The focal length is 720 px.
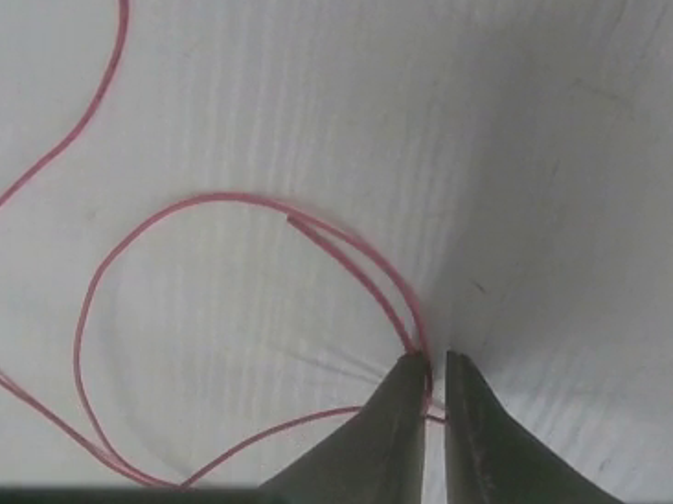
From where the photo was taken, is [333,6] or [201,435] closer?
[333,6]

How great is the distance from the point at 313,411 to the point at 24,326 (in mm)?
75

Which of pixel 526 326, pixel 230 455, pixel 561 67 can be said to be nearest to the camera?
pixel 561 67

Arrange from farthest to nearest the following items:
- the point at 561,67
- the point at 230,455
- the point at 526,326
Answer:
the point at 230,455 → the point at 526,326 → the point at 561,67

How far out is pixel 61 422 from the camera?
0.644 ft

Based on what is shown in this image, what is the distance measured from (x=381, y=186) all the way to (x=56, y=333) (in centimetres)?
9.4

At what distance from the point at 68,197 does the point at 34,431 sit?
0.242 ft

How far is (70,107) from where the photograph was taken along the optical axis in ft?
0.509

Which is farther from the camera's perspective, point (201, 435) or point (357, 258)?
point (201, 435)

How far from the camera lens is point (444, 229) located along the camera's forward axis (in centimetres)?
13.8

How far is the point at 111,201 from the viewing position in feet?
0.528

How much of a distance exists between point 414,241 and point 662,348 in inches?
2.08

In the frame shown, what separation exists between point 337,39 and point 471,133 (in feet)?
0.095

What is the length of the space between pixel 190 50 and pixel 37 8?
3.2cm

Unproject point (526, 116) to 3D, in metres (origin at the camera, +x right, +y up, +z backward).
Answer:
(0.033, 0.024, -0.124)

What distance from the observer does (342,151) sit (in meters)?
0.138

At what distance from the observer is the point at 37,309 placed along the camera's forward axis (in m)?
0.182

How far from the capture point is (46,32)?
0.150 m

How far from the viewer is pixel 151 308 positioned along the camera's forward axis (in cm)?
17.0

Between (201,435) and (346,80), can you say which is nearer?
(346,80)

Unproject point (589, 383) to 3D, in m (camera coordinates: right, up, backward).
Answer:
(0.052, -0.027, -0.140)

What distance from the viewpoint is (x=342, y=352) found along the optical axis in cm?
15.7

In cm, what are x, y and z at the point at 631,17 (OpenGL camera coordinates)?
(4.7, 3.8, -11.2)
